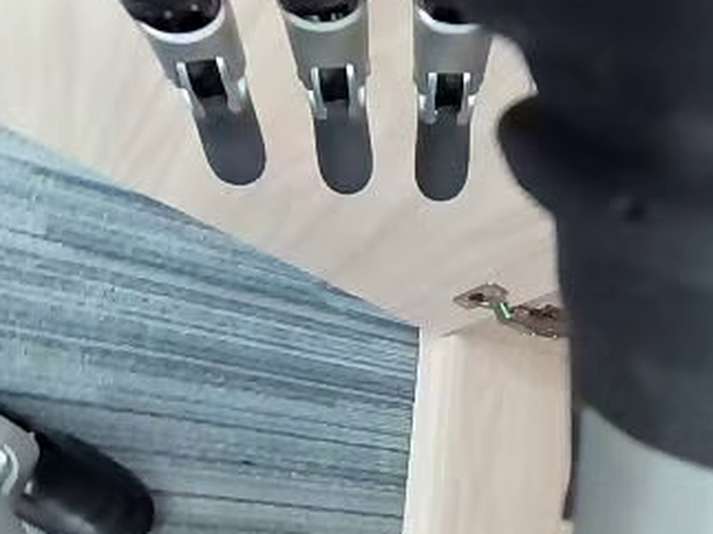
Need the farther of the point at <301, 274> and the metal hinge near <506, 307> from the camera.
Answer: The point at <301, 274> is the more distant one.
